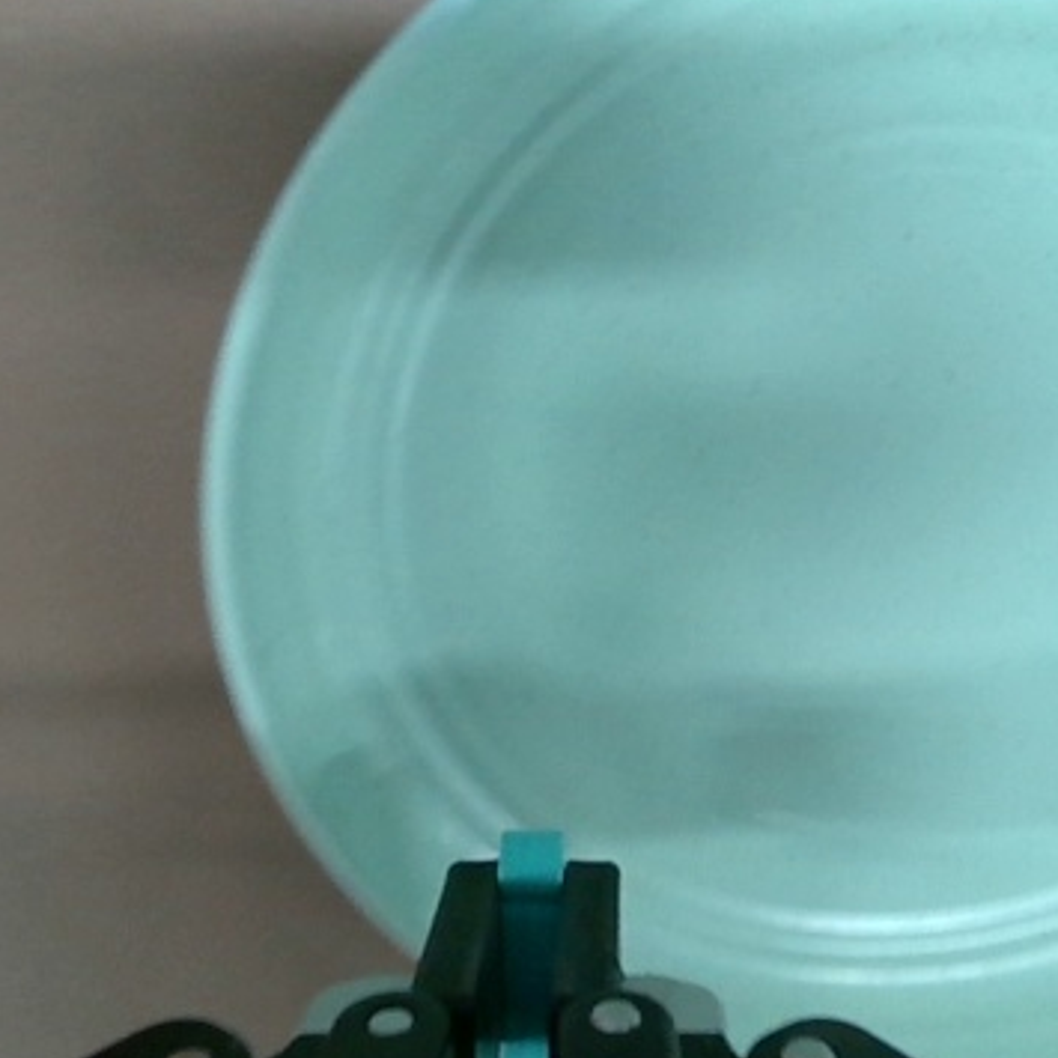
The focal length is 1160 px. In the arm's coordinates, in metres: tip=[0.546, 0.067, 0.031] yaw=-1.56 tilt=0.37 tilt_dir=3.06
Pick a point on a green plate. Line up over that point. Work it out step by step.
Green plate: pixel (880, 418)
Where the gripper would land: (542, 814)
Gap right in the picture ≈ 0.050 m
Gap up in the picture ≈ 0.064 m
Picture right, in the arm's axes = (cos(yaw), sin(yaw)) = (cos(-1.56), sin(-1.56)) = (0.011, -1.000)
Picture up, in the arm's axes = (-sin(yaw), cos(yaw)) = (1.000, 0.011)
Move = gap right × picture right + gap up × picture up = 0.050 × (0.011, -1.000) + 0.064 × (1.000, 0.011) = (0.065, -0.049) m
Target = tip + move = (0.546, 0.067) + (0.065, -0.049) = (0.611, 0.018) m
Distance to move = √(0.065² + (-0.049)²) = 0.081 m
Lined up to begin with (within 0.02 m)? 0.081 ≥ 0.02, so no
